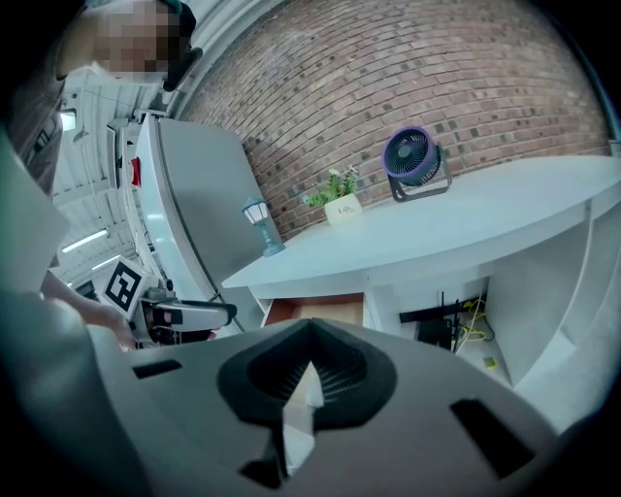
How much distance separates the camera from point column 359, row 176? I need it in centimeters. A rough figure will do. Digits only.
64
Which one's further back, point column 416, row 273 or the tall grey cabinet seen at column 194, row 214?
tall grey cabinet seen at column 194, row 214
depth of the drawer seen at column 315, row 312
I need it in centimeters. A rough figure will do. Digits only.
43
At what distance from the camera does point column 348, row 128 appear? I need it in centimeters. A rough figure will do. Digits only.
57
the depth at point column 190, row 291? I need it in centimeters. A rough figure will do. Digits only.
47
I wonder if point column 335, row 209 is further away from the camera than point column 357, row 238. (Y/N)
Y
